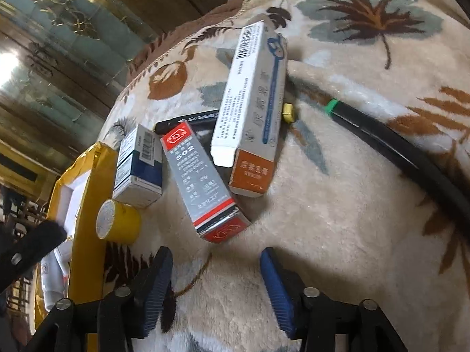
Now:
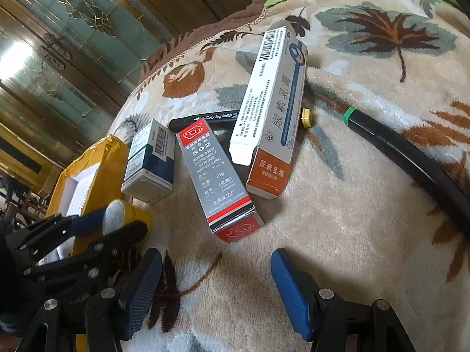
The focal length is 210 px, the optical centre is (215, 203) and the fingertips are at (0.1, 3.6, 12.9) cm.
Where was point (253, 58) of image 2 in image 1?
[232, 56]
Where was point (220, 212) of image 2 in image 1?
[205, 215]
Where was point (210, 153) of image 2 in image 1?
[193, 156]
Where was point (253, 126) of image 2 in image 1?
[233, 127]
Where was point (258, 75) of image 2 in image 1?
[237, 74]
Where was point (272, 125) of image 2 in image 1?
[252, 124]
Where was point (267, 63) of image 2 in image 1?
[245, 61]
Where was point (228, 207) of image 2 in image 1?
[212, 210]
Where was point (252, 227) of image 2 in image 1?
[238, 227]
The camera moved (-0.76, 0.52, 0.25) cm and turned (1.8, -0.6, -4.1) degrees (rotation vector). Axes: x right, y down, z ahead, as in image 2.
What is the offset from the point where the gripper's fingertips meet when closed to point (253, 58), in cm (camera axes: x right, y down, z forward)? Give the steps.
Match in image 1: (232, 56)
Lens distortion: too large to triangulate
Depth ~ 16.6 cm
Right of the camera ~ 3.6 cm
Down from the camera ~ -14.0 cm
From the fingertips = (right, down, depth) - fingertips = (3.6, -14.0, 16.6) - (0.1, 3.6, 12.9) = (3.5, -17.6, 3.7) cm
If I closed now, would that point be between the fingertips? no
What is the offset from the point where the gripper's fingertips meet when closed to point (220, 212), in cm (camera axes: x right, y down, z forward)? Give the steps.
Match in image 1: (205, 215)
Lens distortion: small
With the camera's turn undone = (205, 215) rotated by (-1.8, 0.6, 4.1) degrees = (206, 221)
Parallax in x = 206 - 220 = -14 px
Pixels from centre = 206 - 215 = -9 px
Depth = (focal length * move right - pixels from centre * move ahead) / parallax = (210 * (-0.76) - (-9) * 0.25) / (-14) = (-159.6 - (-2.25)) / (-14) = -157.35 / (-14) = 11.2 cm
Right of the camera = (x - centre x) * depth / focal length = (220 - 215) * 11.2 / 210 = 0.3 cm
Down from the camera = (y - centre y) * depth / focal length = (212 - 203) * 11.2 / 210 = 0.5 cm
From the fingertips = (right, down, depth) - fingertips = (0.3, 0.5, 11.2) - (0.1, 3.6, 12.9) = (0.2, -3.1, -1.7) cm
If I closed now, would that point be between the fingertips? no
